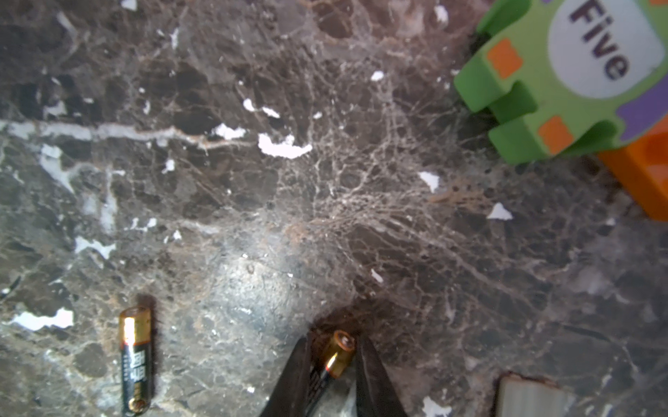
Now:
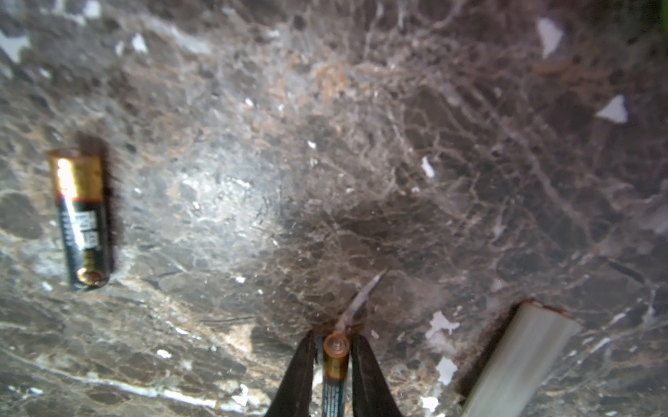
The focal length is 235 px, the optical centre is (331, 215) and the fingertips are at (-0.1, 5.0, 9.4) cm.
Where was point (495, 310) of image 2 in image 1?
[480, 389]
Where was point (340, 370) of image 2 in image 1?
out of view
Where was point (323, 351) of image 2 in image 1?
out of view
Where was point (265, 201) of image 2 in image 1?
[263, 320]
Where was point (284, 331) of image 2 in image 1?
out of view
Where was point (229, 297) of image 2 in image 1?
[243, 407]
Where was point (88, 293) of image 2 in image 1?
out of view
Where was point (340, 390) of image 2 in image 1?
out of view
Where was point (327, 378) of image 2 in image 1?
out of view
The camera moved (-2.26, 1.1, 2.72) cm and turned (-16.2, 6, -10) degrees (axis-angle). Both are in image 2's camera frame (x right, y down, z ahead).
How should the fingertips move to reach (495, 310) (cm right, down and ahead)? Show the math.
In image 1: (480, 389)
Lens distortion: small
With the camera's turn undone = (480, 389) rotated by (16.2, -6, 10) degrees = (408, 313)
Disparity in x = 408 − 495 = -87 px
Pixels from centre = 408 − 331 = 77 px
Depth = (focal length × move right − pixels from centre × move ahead) ÷ disparity = (235 × (-2.26) − 77 × 2.72) ÷ (-87) = (-531.1 − 209.44) ÷ (-87) = -740.54 ÷ (-87) = 8.5 cm
Right of the camera ≈ 6.0 cm
Down from the camera ≈ 3.2 cm
From the fingertips = (right, down, depth) − fingertips = (6.0, 3.2, 8.5) − (-0.1, 5.0, 9.4) = (6.1, -1.8, -0.9) cm
If I closed now, would that point be between the fingertips? no
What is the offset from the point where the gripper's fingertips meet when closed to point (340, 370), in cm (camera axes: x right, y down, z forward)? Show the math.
In image 1: out of view, so can't triangulate
Depth ≈ 9.1 cm
Right of the camera ≈ 0.3 cm
Down from the camera ≈ 5.6 cm
From the fingertips = (right, down, depth) − fingertips = (0.3, 5.6, 9.1) − (-0.1, 5.0, 9.4) = (0.4, 0.6, -0.3) cm
If I closed now, would that point be between the fingertips? yes
